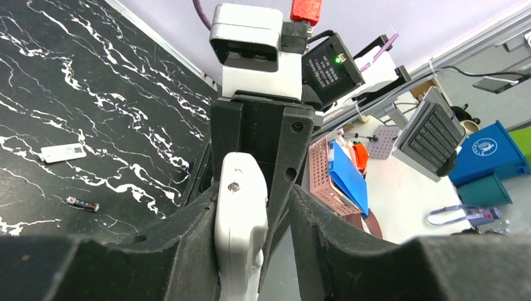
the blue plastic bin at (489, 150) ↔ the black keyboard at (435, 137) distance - 187.9 cm.
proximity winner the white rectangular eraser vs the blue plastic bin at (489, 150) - The white rectangular eraser.
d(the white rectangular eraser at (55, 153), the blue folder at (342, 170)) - 73.5 cm.
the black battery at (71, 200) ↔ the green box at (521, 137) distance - 315.7 cm.
